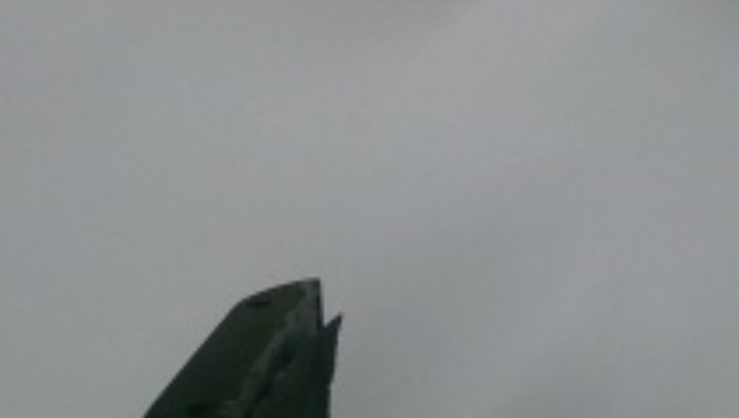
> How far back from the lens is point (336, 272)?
Roughly 22.2 cm.
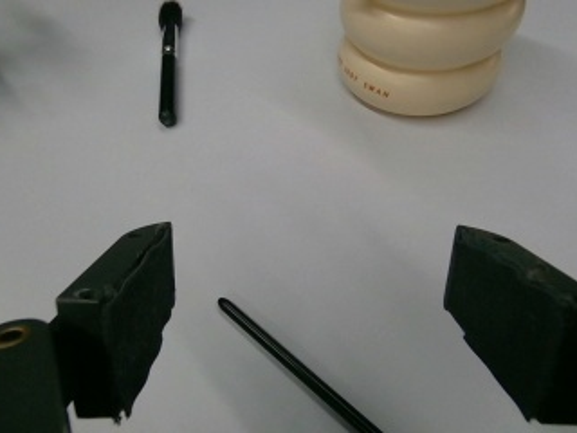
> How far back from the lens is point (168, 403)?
Roughly 16.1 cm.
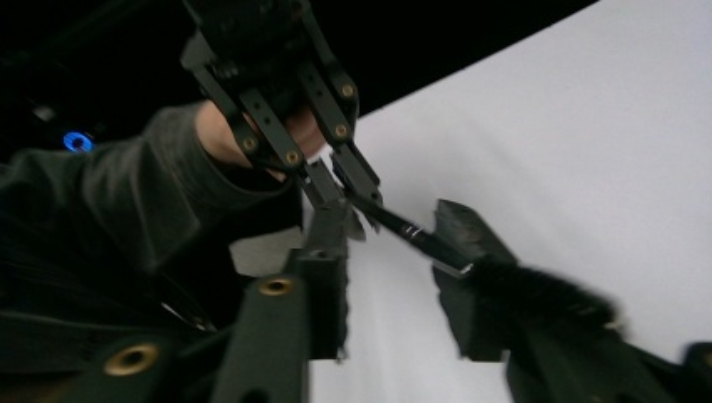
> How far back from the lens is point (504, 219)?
Roughly 26.9 cm.
